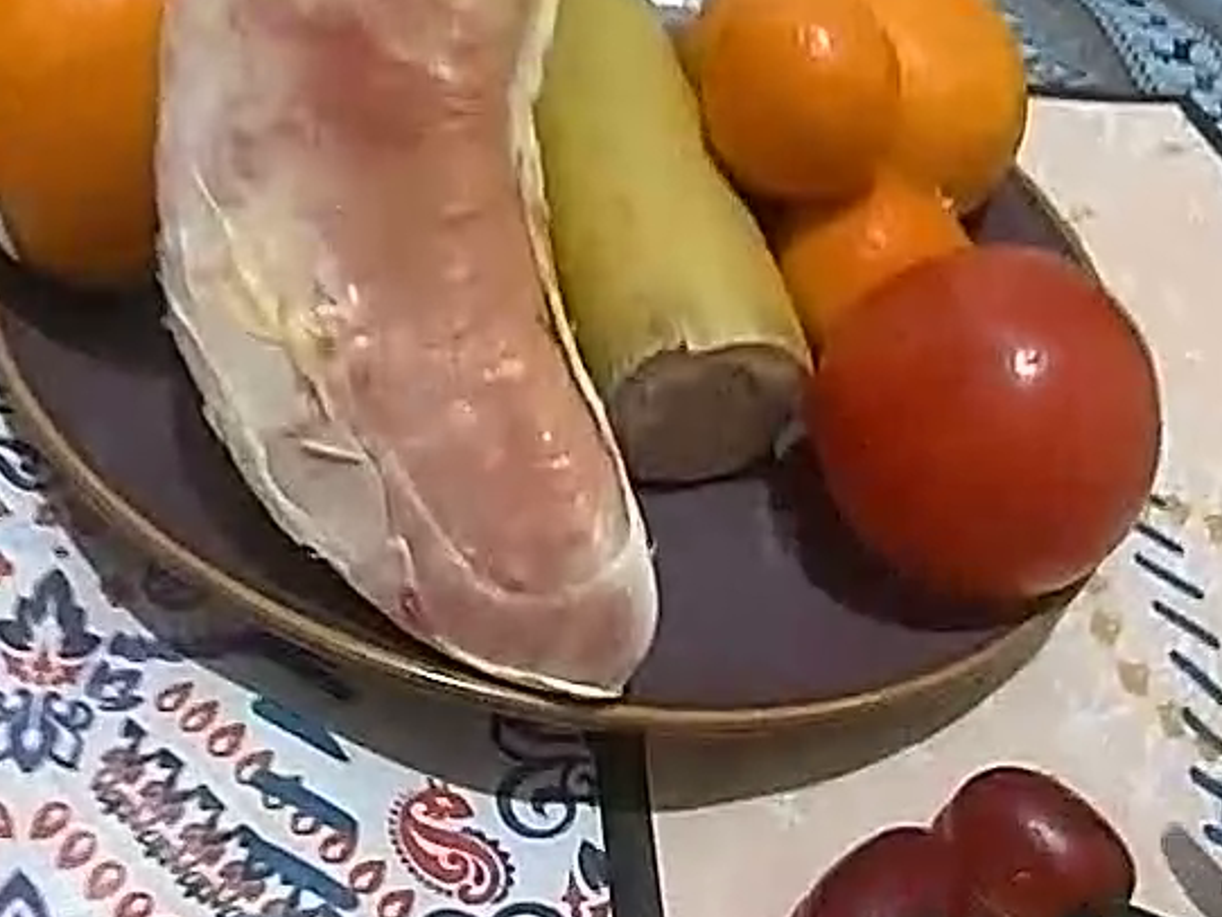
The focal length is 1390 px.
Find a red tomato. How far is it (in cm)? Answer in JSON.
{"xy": [988, 396], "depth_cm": 16.7}
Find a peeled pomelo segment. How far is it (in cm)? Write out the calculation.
Position in the image: (348, 172)
Edges: (165, 293), (547, 235)
Span in pixels = √((547 - 165)² + (293 - 235)²) = 386 px
Physical span ≈ 4.4 cm
Depth = focal length · physical span / span in pixels = 1390 · 4.4 / 386 = 15.8 cm
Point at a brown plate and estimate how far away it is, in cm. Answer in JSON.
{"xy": [773, 619], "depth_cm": 18.8}
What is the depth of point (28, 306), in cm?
18.8
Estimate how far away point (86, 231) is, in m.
0.175
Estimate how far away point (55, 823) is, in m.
0.165
